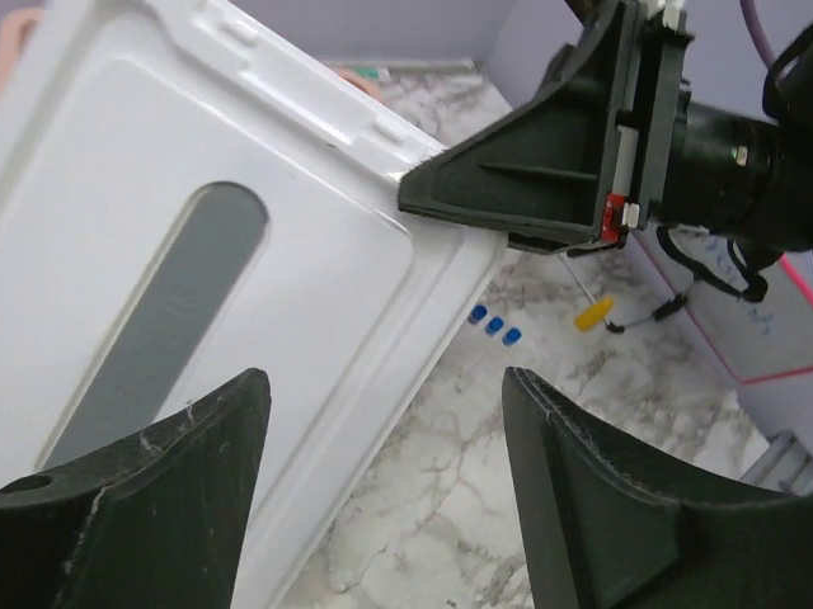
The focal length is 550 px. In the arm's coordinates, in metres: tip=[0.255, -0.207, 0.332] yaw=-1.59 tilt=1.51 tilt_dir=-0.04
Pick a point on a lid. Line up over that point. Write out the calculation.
Lid: pixel (173, 244)
Going straight down, the gripper lands at: (276, 512)
Error right in the image ≈ -0.071 m
Error up in the image ≈ 0.090 m
Image right, in the arm's axes = (cos(yaw), sin(yaw)) = (cos(-1.59), sin(-1.59)) = (-0.019, -1.000)
Image up, in the arm's axes = (-sin(yaw), cos(yaw)) = (1.000, -0.019)
Move = error right × image right + error up × image up = -0.071 × (-0.019, -1.000) + 0.090 × (1.000, -0.019) = (0.091, 0.069) m
Goal = tip + move = (0.255, -0.207) + (0.091, 0.069) = (0.346, -0.138) m
Length of the move = √(0.091² + 0.069²) = 0.114 m
Lined up to begin with (within 0.02 m)? 0.114 ≥ 0.02, so no
